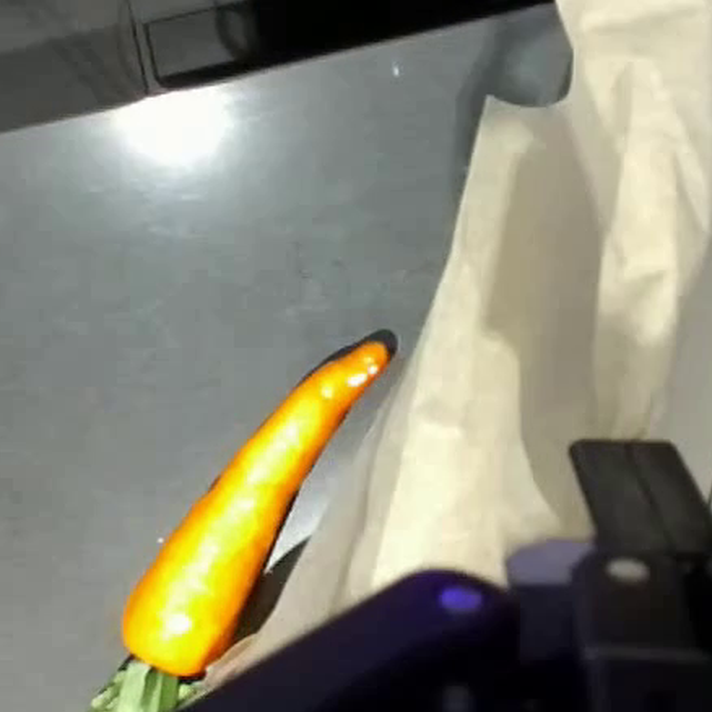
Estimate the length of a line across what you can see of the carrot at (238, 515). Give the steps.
Physical span ≈ 12.4 cm
Edges: (153, 665), (328, 357)
Span in pixels = √((328 - 153)² + (665 - 357)²) = 354 px
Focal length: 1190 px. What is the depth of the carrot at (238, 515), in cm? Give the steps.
Distance from the camera = focal length · physical span / span in pixels = 1190 · 12.4 / 354 = 41.7 cm
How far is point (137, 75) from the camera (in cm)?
133.5
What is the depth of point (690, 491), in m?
0.15
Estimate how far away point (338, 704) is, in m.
0.10
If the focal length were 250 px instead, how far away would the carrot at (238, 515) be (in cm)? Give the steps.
Distance from the camera = focal length · physical span / span in pixels = 250 · 12.4 / 354 = 8.8 cm
